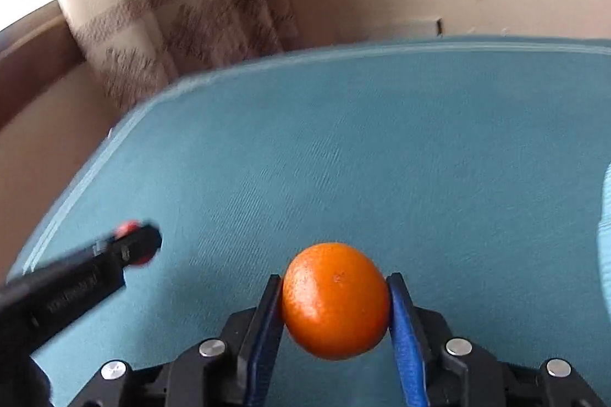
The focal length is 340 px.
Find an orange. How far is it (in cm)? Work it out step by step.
Pixel: (334, 294)
Edge pixels: (282, 301), (389, 301)
Size in the image = 389 − 282 = 107 px
Real size ≈ 3.4 cm
Distance from the camera = focal length × real size ÷ size in the image = 340 × 3.4 ÷ 107 = 10.8 cm
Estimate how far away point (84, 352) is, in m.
0.174
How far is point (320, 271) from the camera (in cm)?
10.5
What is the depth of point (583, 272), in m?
0.144
